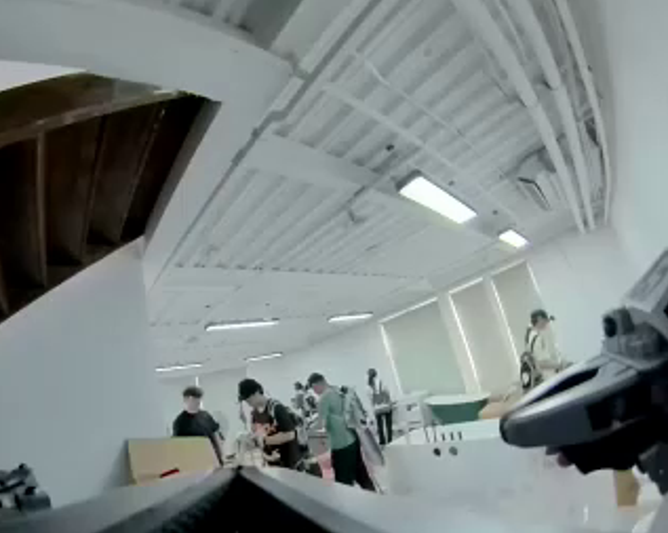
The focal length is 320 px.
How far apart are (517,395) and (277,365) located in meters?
4.501

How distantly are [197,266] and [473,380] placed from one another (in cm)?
539.7

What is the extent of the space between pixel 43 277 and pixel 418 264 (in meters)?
4.768

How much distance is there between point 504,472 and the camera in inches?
109.82

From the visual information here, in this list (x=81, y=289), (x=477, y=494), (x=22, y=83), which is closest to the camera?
(x=22, y=83)

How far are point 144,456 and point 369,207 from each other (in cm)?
250.4

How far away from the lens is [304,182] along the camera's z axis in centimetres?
235.5

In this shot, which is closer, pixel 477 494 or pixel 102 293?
pixel 102 293

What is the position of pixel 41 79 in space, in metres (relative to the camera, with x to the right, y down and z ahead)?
(-0.843, -0.649, 0.660)

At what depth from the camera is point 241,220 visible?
250.9cm

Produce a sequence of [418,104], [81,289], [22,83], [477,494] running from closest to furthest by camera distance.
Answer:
[22,83] → [81,289] → [418,104] → [477,494]

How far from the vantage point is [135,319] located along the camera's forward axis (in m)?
1.764

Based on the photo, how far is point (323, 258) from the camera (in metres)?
3.810

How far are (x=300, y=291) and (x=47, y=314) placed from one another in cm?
348.2

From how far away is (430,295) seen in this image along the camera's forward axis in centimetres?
653.8

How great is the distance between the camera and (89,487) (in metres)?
1.110

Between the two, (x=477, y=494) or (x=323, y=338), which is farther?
(x=323, y=338)

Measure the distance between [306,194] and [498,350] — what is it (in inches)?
199.31

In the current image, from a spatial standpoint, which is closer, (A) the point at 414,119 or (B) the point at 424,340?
(A) the point at 414,119

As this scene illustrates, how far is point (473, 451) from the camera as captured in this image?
3001 millimetres

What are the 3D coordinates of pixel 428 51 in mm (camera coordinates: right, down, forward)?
(546, -1117, 1601)

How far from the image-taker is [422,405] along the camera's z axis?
568.9cm

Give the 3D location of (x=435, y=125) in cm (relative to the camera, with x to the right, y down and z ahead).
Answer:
(71.2, -95.4, 219.3)
